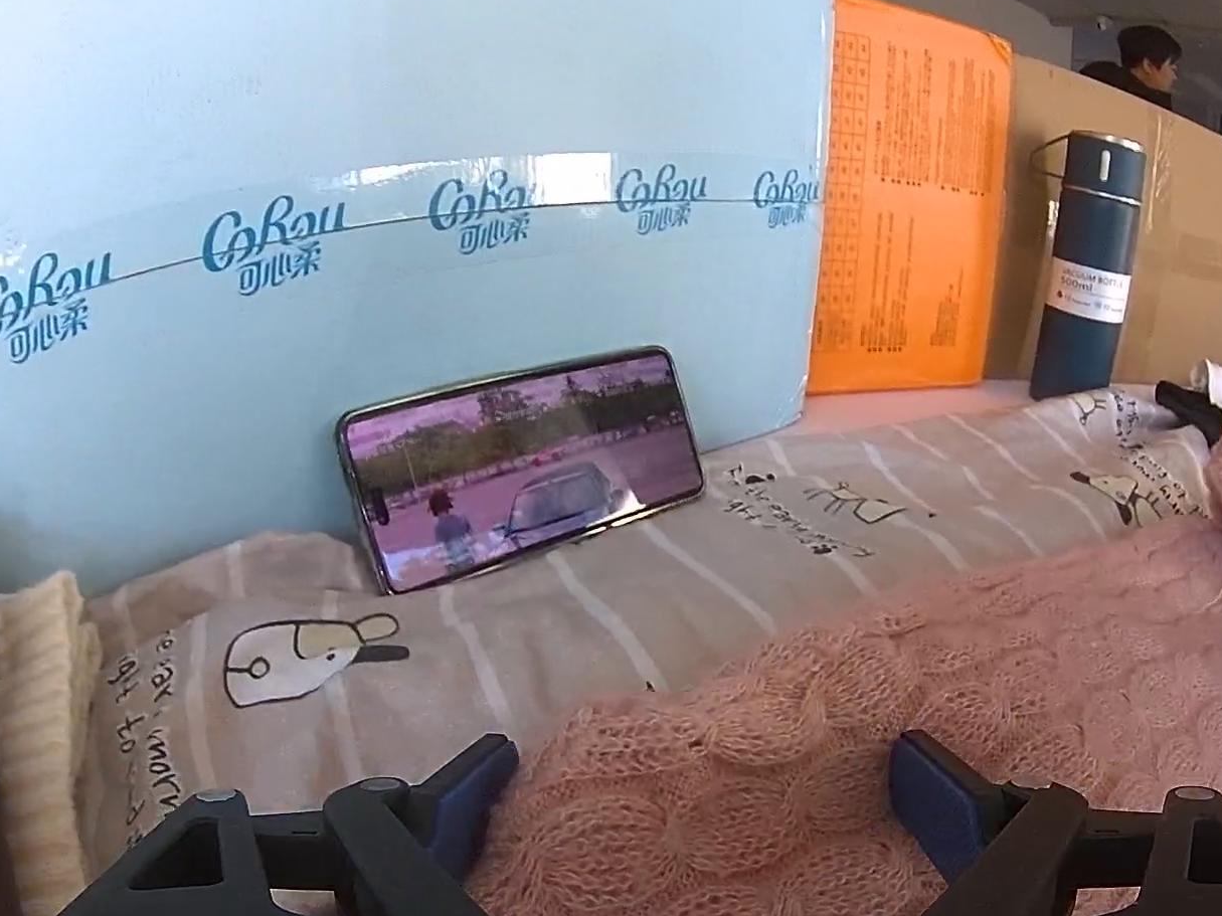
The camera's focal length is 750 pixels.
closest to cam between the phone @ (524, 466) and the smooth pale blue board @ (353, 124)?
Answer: smooth pale blue board
